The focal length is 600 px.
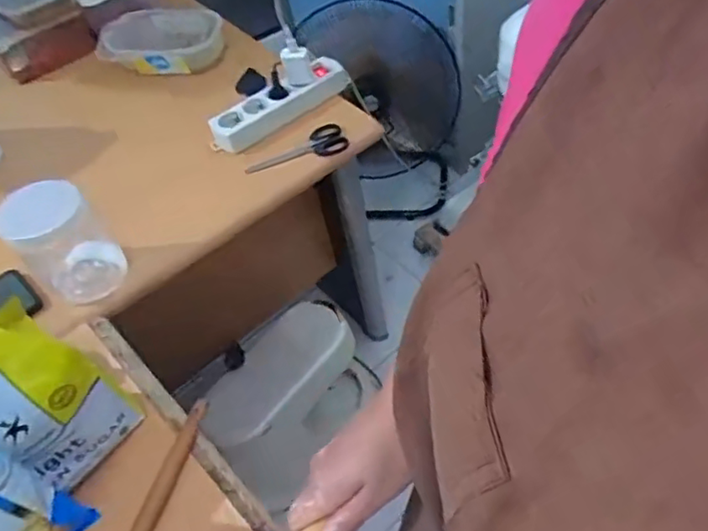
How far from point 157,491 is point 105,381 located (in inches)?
4.81

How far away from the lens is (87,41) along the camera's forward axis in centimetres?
115.6

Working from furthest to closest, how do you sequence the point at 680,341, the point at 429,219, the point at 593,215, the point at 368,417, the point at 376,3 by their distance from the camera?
the point at 429,219 → the point at 376,3 → the point at 368,417 → the point at 593,215 → the point at 680,341

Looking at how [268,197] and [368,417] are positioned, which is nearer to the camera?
[368,417]

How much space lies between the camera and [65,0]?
1.061m

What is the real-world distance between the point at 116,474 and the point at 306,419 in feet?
1.902

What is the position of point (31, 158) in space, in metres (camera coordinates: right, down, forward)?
(-0.505, -0.174, 1.040)

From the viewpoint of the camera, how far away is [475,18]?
64.62 inches

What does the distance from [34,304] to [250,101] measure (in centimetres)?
40.9

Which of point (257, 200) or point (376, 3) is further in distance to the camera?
point (376, 3)

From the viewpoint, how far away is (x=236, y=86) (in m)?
1.077

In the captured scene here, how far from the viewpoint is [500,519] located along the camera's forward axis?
0.726 ft

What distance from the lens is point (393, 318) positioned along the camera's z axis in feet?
5.362

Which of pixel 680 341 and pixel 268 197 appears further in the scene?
pixel 268 197

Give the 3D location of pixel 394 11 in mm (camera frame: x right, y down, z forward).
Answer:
(112, -670, 1553)

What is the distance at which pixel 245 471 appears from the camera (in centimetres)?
125.6

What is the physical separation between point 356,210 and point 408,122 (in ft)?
0.992

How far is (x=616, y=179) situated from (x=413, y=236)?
5.241ft

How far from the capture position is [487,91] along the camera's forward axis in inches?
55.16

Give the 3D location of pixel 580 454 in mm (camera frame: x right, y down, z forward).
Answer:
(77, 64, 193)

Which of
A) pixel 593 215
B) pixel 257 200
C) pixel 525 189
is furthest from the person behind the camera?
pixel 257 200

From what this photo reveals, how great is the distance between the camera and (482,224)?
251 millimetres

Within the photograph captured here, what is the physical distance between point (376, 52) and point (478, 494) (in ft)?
5.051
